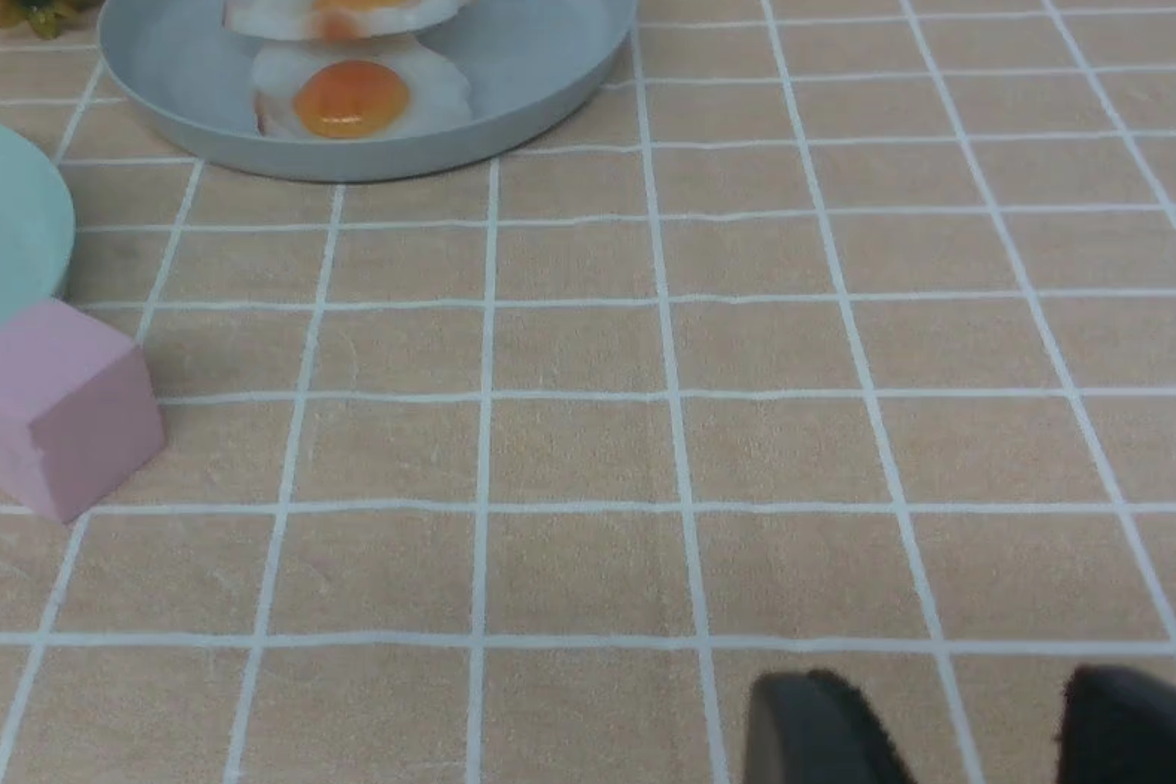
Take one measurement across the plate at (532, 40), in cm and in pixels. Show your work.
Real size ≈ 18.5 cm
Edge pixels: (104, 55), (633, 17)
Size in pixels = √((633 − 104)² + (55 − 17)²) = 530 px
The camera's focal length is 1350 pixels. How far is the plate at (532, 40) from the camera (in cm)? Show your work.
Distance = focal length × real size ÷ size in pixels = 1350 × 18.5 ÷ 530 = 47.1 cm
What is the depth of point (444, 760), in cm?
27.0
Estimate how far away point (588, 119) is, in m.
0.444
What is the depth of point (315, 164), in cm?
42.0
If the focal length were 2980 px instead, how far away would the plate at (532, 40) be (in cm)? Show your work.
Distance = focal length × real size ÷ size in pixels = 2980 × 18.5 ÷ 530 = 104.0 cm
